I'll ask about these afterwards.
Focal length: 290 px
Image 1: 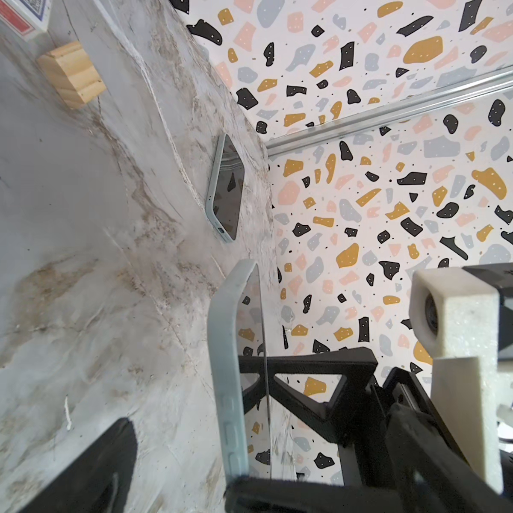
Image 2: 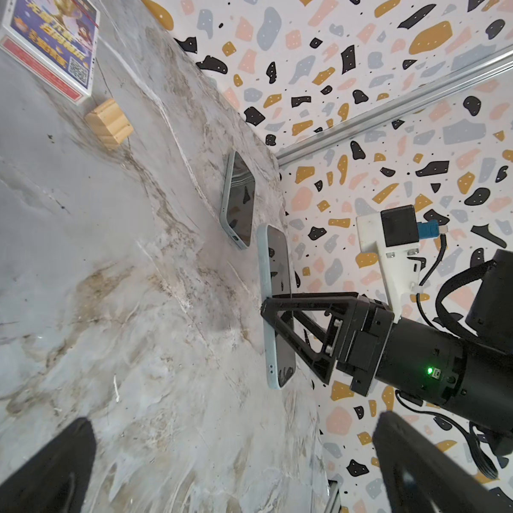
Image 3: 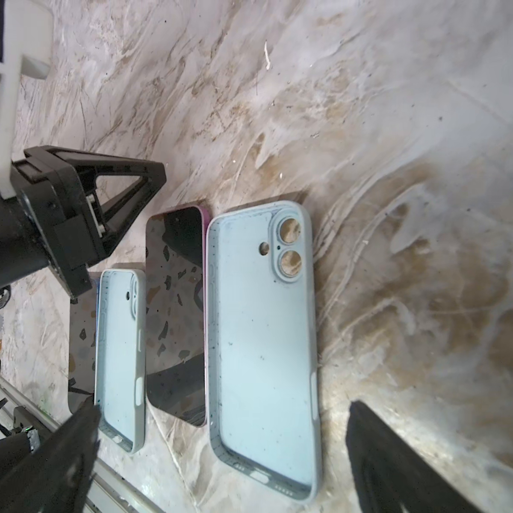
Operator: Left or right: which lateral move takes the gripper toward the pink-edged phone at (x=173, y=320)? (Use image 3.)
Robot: left
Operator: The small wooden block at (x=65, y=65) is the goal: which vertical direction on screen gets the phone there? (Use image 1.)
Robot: up
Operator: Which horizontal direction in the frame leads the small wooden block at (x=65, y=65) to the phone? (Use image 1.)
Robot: right
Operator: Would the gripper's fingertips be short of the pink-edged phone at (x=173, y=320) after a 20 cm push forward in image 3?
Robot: no
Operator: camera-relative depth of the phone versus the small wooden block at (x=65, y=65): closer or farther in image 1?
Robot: farther
